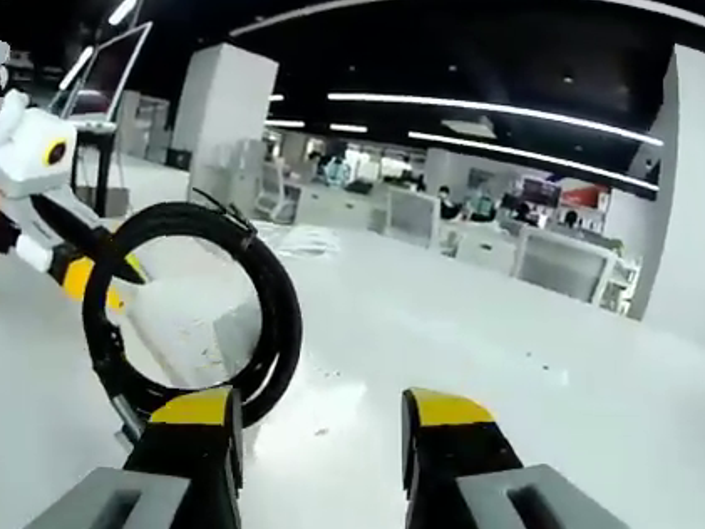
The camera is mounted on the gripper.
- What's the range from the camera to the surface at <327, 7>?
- The camera is 112.3 in from the surface at <327, 7>.
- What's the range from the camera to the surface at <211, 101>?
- The camera is 159.6 in from the surface at <211, 101>.
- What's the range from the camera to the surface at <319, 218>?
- The camera is 118.6 in from the surface at <319, 218>.
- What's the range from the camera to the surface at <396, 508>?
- The camera is 6.1 in from the surface at <396, 508>.
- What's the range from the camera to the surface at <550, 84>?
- The camera is 121.1 in from the surface at <550, 84>.
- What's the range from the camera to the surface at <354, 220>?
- The camera is 111.5 in from the surface at <354, 220>.
